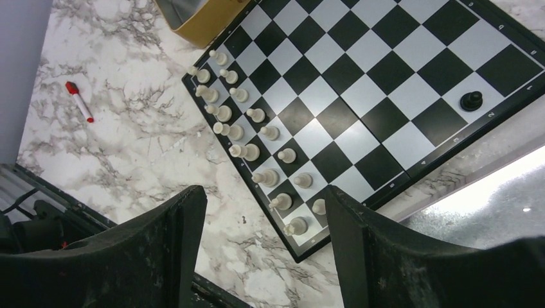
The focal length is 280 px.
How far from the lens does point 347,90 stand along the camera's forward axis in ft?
0.914

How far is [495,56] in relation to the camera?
0.227m

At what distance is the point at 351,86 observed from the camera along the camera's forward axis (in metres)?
0.277

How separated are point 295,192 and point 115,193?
32.0cm

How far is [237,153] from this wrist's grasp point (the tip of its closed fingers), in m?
0.143

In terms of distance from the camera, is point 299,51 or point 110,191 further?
point 110,191

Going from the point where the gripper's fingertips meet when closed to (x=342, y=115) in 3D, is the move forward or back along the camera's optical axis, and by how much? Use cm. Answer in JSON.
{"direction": "forward", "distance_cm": 13.0}

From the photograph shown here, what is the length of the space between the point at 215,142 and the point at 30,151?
48.3cm

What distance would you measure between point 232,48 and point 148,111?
179mm

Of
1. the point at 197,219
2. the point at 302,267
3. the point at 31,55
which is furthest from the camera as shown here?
the point at 31,55

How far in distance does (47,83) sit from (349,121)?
628 mm

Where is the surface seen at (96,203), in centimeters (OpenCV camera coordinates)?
(-30.3, 8.1, 47.0)

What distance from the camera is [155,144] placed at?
41.8 cm

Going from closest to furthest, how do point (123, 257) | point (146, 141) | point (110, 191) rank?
point (123, 257) < point (146, 141) < point (110, 191)

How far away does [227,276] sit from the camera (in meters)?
0.345

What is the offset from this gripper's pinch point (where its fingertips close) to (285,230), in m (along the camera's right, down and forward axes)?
(0.016, 0.053, 0.122)

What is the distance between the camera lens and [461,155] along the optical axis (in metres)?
0.245

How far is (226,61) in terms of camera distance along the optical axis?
0.347m

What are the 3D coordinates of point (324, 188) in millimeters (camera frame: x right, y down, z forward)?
(51, 34, 282)

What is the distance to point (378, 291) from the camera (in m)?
0.073

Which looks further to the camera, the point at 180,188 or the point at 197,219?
the point at 180,188

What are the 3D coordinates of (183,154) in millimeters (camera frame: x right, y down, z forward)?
(-127, -2, 391)

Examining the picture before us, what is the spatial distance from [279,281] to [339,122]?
18.9 centimetres

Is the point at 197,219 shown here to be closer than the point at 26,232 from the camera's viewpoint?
Yes

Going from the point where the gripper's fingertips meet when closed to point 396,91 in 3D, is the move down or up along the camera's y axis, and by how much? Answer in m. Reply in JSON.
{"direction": "up", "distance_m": 0.079}

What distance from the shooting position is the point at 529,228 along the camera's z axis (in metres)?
0.219

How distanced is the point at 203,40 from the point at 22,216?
0.526 m
